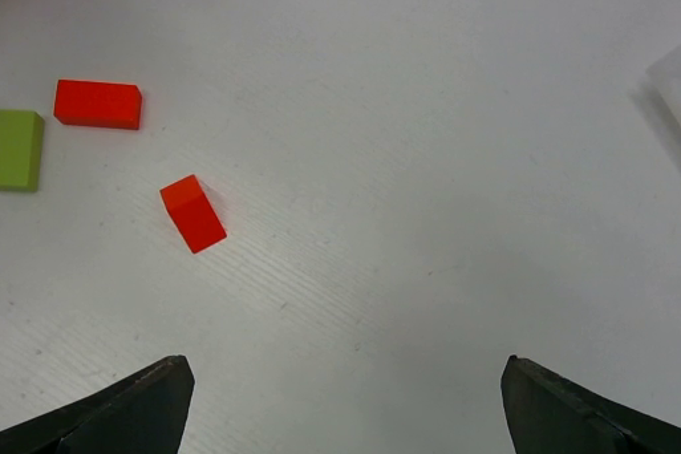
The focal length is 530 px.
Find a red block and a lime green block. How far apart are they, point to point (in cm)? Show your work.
Red block: at (86, 104), depth ~ 32.8 cm
Lime green block: at (19, 128), depth ~ 32.3 cm
Gap across the image ~ 4.4 cm
Depth gap = 32.8 - 32.3 = 0.5 cm
Total distance = sqrt(gap across the image**2 + depth gap**2) = sqrt(4.4**2 + 0.5**2) = 4.4 cm
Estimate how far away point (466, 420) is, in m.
0.334
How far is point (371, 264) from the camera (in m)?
0.342
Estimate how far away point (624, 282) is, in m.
0.353
